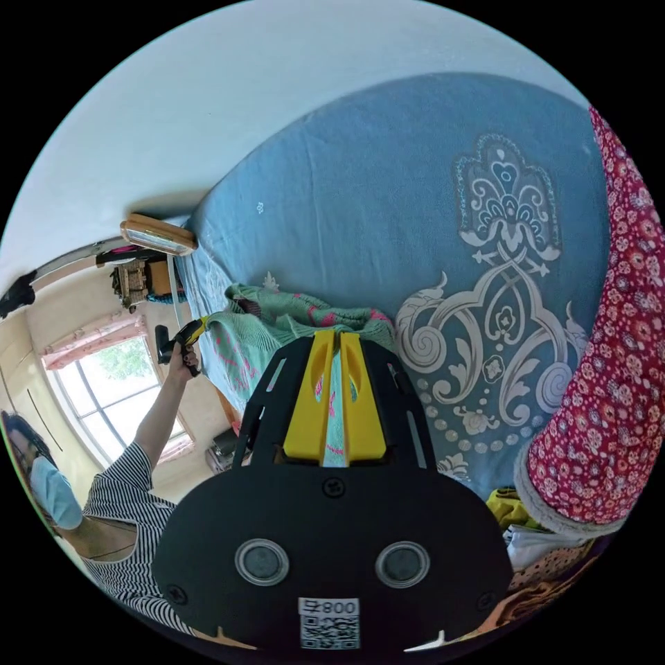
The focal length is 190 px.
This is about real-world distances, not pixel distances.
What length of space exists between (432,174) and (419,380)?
0.320 m

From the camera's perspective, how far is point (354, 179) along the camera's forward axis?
0.258 m

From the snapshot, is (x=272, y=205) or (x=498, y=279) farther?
(x=272, y=205)

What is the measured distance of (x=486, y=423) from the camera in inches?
9.56

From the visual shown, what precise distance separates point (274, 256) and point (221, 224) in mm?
396

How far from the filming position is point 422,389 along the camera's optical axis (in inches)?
12.18

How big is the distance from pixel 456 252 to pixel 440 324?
10.5 centimetres

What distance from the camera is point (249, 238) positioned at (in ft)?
1.616

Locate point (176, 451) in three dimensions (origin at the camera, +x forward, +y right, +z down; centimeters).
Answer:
(352.8, -416.2, 300.6)

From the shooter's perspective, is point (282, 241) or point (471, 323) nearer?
point (471, 323)

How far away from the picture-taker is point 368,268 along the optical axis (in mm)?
305

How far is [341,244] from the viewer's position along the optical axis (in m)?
0.319

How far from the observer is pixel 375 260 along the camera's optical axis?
0.959 ft

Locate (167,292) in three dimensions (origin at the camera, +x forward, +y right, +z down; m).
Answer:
(2.401, -2.730, -0.725)

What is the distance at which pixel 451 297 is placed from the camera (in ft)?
0.784

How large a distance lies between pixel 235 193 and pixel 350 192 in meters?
0.459

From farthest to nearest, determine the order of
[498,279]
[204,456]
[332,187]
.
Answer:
[204,456], [332,187], [498,279]

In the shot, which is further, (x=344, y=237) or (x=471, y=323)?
(x=344, y=237)

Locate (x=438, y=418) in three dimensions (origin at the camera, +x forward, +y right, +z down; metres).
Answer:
(0.302, 0.186, 0.145)

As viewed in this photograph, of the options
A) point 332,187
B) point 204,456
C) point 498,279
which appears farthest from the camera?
point 204,456

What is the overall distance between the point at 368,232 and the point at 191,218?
1.175 meters

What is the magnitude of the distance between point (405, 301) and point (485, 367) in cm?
15.8

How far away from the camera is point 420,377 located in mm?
306
